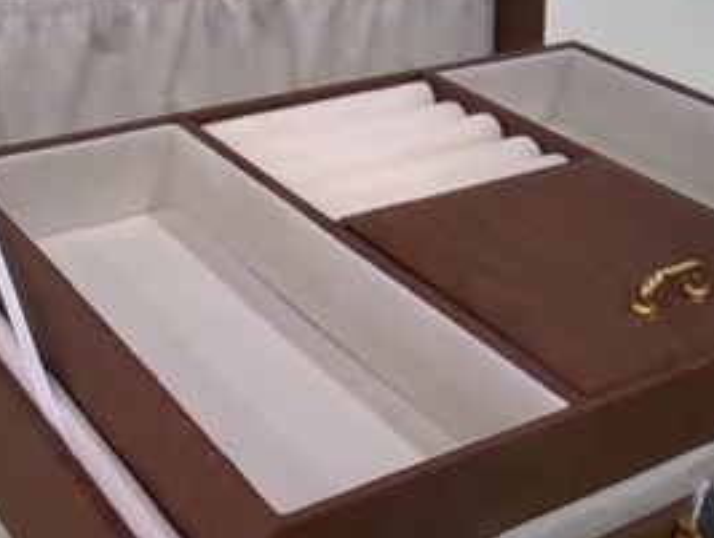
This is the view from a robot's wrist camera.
Q1. Depth difference? the spot at 570,169 vs. the spot at 386,311. In cm, please. No need to be exact.
A1. Approximately 7cm.

Q2. Which of the spot at 573,405 and the spot at 76,218 is at the front, depth-wise?
A2. The spot at 573,405.

Q3. Along the viewing direction, how far away is the spot at 597,451 (cm)? No need to be exact.
A3. Approximately 19cm.

